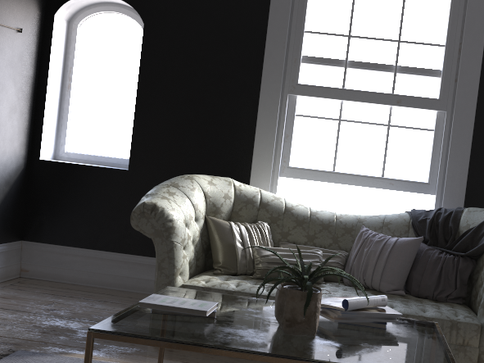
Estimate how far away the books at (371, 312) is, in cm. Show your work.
Edge pixels: (339, 310), (402, 313)
Physical size ≈ 30.5 cm
Size in pixels = √((402 − 339)² + (313 − 310)²) = 63 px
Focal length ≈ 730 px
Depth = focal length × physical size / size in pixels = 730 × 30.5 / 63 = 353.4 cm
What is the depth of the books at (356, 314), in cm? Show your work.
Edge pixels: (321, 314), (400, 313)
Physical size ≈ 38.5 cm
Size in pixels = √((400 − 321)² + (314 − 313)²) = 79 px
Depth = focal length × physical size / size in pixels = 730 × 38.5 / 79 = 355.8 cm
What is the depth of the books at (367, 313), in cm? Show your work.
Edge pixels: (322, 313), (400, 313)
Physical size ≈ 37.9 cm
Size in pixels = 400 − 322 = 78 px
Depth = focal length × physical size / size in pixels = 730 × 37.9 / 78 = 354.7 cm
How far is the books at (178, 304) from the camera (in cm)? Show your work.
Edge pixels: (140, 300), (216, 311)
Physical size ≈ 34.0 cm
Size in pixels = √((216 − 140)² + (311 − 300)²) = 77 px
Depth = focal length × physical size / size in pixels = 730 × 34.0 / 77 = 322.3 cm
